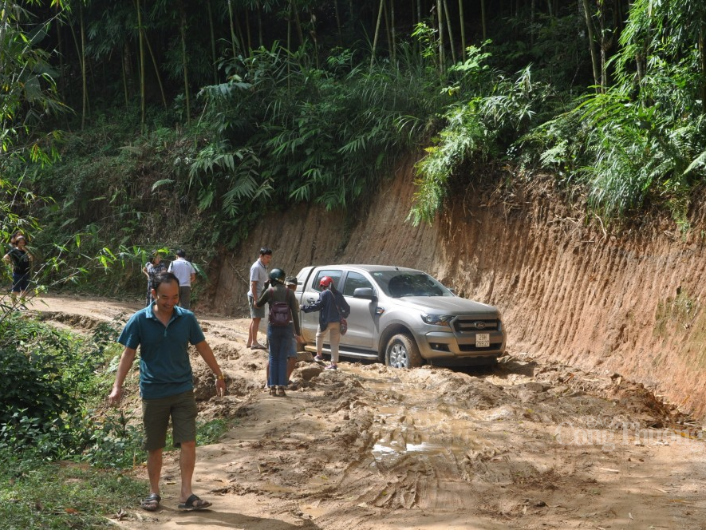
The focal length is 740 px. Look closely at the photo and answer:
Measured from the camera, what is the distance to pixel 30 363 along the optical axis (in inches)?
353

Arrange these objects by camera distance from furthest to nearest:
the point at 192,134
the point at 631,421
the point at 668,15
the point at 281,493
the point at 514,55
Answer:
the point at 192,134 > the point at 514,55 > the point at 668,15 > the point at 631,421 > the point at 281,493

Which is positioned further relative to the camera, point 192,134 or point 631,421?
point 192,134

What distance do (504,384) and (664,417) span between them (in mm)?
2535

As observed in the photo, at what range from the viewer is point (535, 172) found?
14.9 meters

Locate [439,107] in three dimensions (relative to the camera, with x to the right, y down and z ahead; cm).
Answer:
(207, -375, 1768)

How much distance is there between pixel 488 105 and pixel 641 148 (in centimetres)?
435

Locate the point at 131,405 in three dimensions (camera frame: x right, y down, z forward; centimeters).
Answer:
(-344, 218, 1143)

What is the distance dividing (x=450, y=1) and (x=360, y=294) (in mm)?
13706

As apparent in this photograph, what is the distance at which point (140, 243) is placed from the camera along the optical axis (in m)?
23.6

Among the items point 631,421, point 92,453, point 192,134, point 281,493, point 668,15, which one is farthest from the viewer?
point 192,134

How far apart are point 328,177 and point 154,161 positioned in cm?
735

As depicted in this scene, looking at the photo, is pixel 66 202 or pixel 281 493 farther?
pixel 66 202

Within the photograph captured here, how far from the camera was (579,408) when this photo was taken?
9511mm

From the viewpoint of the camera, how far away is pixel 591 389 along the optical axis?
35.2 feet

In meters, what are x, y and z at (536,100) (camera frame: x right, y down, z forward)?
(3.81, -3.40, 15.44)

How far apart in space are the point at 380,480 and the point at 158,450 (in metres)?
1.98

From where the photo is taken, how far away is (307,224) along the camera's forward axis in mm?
21247

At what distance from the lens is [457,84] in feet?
56.8

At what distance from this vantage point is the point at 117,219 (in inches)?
956

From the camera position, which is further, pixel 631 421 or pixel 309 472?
pixel 631 421

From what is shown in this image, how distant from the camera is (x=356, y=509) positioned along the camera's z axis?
5.90 m

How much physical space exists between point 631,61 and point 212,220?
512 inches
